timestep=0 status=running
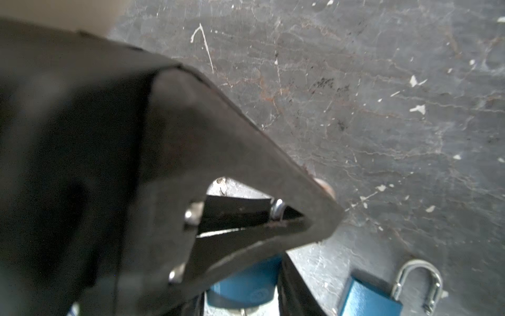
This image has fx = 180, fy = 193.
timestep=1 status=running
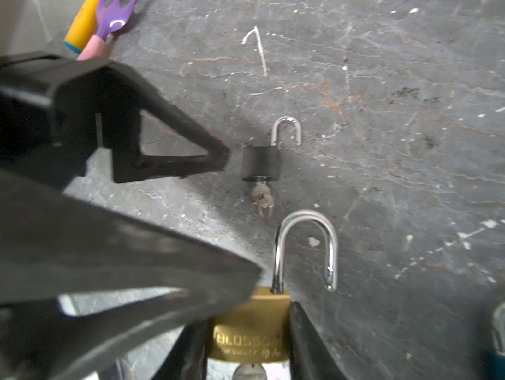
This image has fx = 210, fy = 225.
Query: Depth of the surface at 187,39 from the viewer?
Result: 27.1 cm
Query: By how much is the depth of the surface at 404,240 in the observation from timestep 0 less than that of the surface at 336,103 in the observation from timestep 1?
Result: 4.3 cm
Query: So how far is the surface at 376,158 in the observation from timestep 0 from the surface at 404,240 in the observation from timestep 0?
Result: 6.8 cm
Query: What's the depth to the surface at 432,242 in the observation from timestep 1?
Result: 14.8 cm
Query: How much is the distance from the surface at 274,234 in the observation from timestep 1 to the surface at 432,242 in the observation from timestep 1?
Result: 11.0 cm
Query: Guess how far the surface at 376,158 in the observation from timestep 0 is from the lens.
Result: 16.2 cm
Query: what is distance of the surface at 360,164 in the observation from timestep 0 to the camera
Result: 16.5 cm
